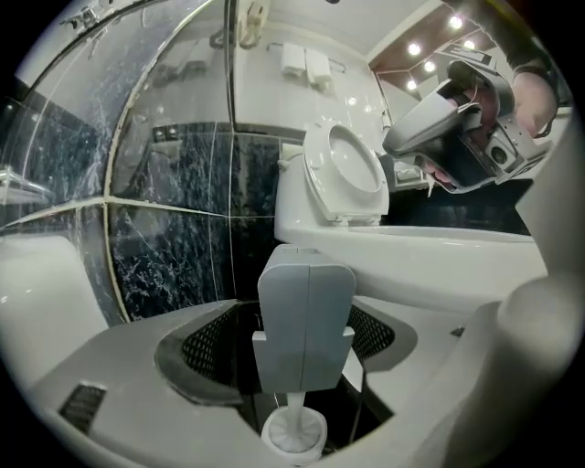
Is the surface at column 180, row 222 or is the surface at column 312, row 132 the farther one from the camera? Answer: the surface at column 312, row 132
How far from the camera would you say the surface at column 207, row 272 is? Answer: 230 mm
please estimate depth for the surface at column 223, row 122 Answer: 312 mm
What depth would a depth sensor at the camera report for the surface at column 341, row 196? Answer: 379 mm
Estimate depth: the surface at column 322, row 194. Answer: 370 mm
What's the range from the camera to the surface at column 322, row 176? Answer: 377 mm
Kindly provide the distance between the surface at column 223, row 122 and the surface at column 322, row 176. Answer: 330 mm
